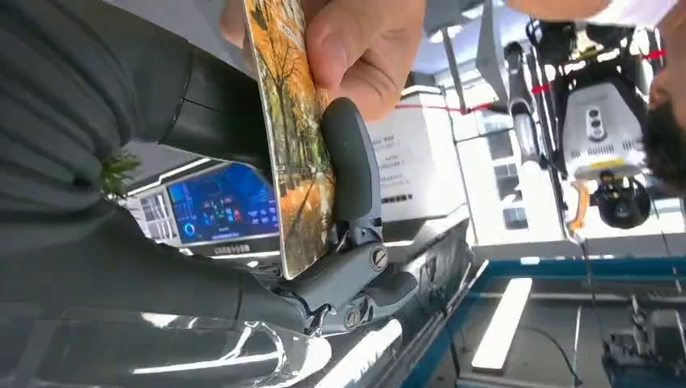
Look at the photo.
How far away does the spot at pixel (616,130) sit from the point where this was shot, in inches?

54.1in.

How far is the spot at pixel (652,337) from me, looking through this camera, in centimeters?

155.6cm.

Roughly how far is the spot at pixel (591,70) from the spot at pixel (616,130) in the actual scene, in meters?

0.299m.

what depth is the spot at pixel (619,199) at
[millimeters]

1519mm.

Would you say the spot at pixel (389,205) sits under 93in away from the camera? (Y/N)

N.

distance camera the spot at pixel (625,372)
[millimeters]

1610mm.

